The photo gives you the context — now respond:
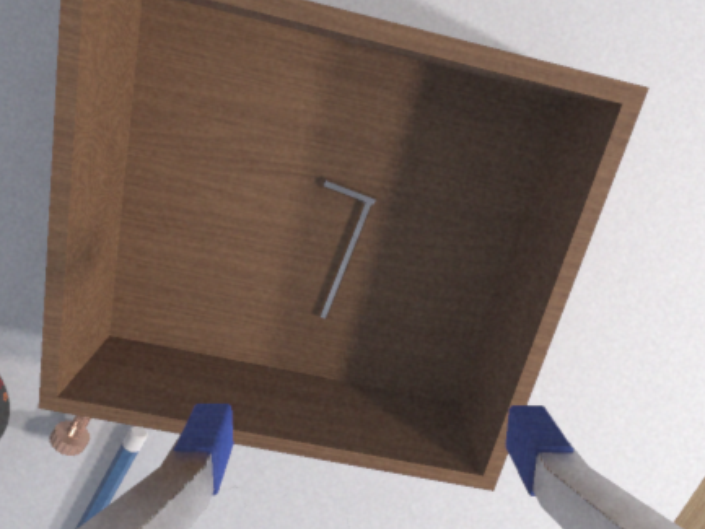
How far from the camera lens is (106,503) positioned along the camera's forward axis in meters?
0.334

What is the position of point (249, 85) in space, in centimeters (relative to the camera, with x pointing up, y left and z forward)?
(8.0, 4.6, 27.1)

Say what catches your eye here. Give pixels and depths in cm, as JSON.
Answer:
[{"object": "bin", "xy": [256, 238], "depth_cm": 29.3}, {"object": "bolt", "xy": [70, 437], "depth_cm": 31.3}, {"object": "pencil", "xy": [114, 472], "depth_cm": 32.6}, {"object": "hex key", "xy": [350, 241], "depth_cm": 29.0}]

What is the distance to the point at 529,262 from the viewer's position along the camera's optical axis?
26.8 centimetres

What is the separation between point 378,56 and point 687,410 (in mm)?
255

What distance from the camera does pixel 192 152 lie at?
0.280 m

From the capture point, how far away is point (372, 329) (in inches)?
12.18

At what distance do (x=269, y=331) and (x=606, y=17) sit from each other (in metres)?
0.214

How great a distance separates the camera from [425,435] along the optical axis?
11.26 inches

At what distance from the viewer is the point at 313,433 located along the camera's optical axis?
0.872 feet

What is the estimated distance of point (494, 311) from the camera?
0.300 m

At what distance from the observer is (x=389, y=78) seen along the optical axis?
0.272m

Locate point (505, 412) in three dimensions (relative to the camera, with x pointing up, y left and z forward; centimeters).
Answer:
(-6.4, -6.6, 25.7)
